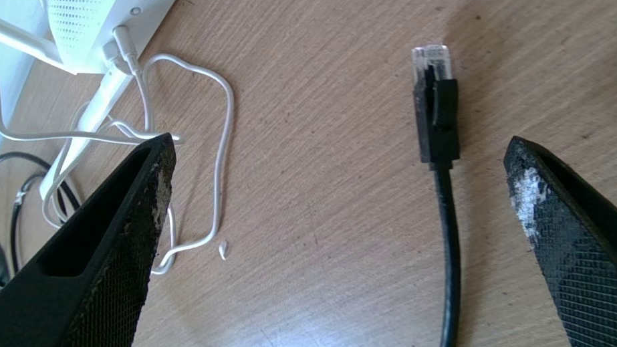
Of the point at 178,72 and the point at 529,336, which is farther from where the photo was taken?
the point at 178,72

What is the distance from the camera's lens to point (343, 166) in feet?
0.63

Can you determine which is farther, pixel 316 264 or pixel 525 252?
pixel 316 264

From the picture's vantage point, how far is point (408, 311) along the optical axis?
17.7 cm

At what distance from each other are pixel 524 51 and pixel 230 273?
18.4 centimetres

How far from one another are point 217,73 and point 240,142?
0.04 metres

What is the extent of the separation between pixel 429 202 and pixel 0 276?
0.56 meters

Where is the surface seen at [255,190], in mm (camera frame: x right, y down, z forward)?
(-28, 9, 227)

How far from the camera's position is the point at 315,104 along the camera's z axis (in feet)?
0.65

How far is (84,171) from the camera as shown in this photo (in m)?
0.35

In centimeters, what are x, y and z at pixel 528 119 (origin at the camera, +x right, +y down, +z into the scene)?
(7.5, -1.9, 14.7)

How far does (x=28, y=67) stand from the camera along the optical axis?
39.4 centimetres

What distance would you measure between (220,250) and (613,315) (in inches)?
7.94

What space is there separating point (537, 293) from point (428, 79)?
8.3cm

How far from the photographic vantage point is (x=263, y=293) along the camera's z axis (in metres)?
0.23

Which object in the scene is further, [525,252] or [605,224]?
[525,252]

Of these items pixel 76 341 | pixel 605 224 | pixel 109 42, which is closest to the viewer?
pixel 76 341

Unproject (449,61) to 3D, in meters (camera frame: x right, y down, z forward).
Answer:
(0.052, -0.041, 0.157)

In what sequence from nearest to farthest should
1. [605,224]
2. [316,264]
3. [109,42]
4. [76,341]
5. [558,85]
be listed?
[76,341] < [605,224] < [558,85] < [316,264] < [109,42]

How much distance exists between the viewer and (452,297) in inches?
6.23

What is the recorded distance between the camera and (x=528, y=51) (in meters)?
0.14

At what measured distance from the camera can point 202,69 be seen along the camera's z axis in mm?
242

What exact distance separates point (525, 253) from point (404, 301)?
0.05 metres
